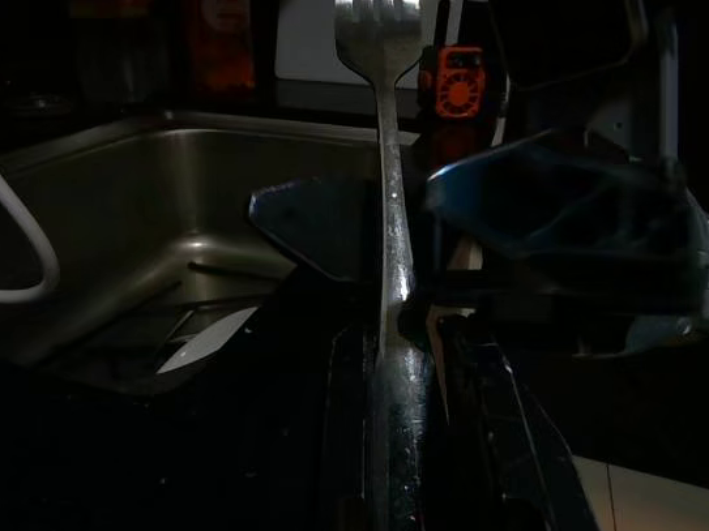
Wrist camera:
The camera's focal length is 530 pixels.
### Which object lies further away from the lens, point column 165, row 236 or point column 488, row 432?
Point column 165, row 236.

### How far back from the lens is point column 182, row 176?
73.7 centimeters.

### Based on this photo, what's the distance between point column 82, row 146 and point column 182, row 176?
14.4 centimeters.

### What depth would a depth sensor at the camera report for point column 174, row 206?
74.1 centimeters.

### depth from camera for point column 200, row 30
75.5 centimeters.

### the depth at point column 82, row 146?
61.6 centimeters.

